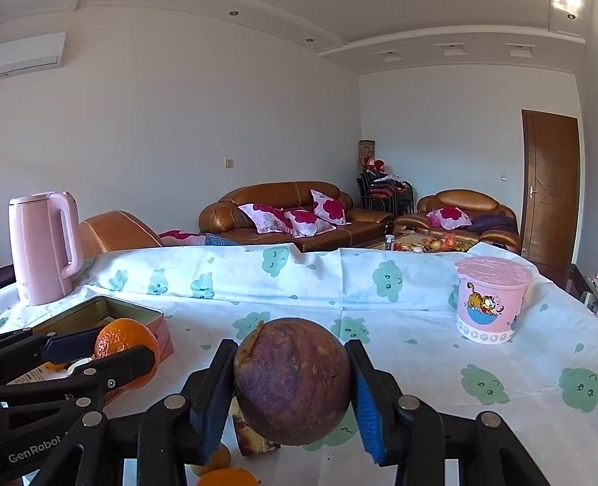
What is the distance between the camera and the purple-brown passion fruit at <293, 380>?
Around 8.1 centimetres.
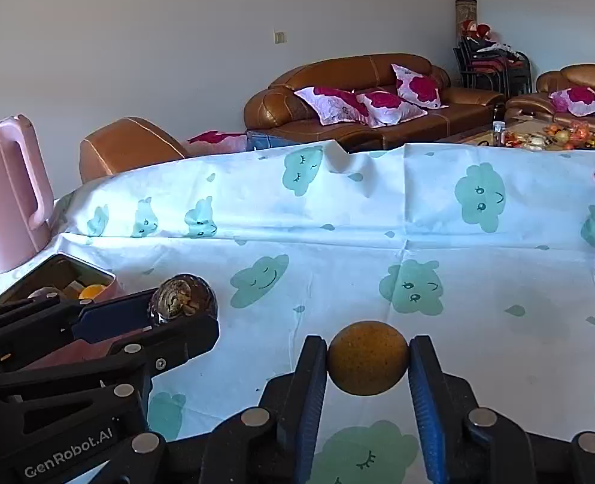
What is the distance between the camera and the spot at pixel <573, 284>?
Around 21.1 centimetres.
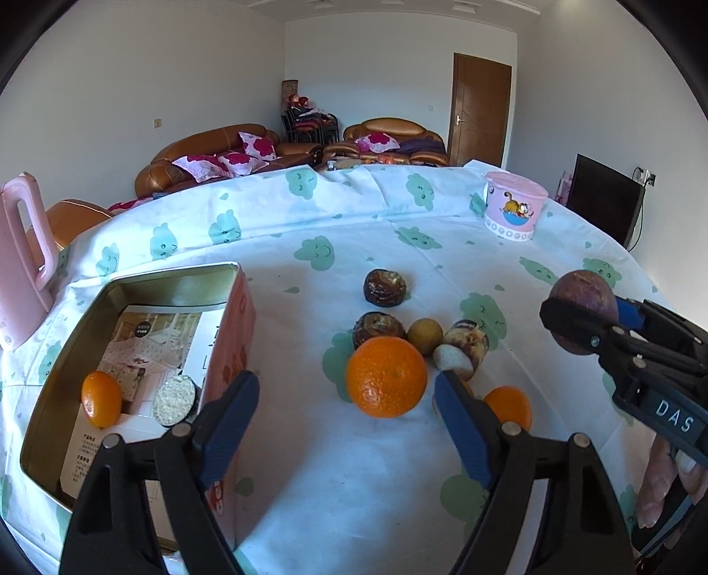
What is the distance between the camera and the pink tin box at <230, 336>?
Around 15.3 centimetres.
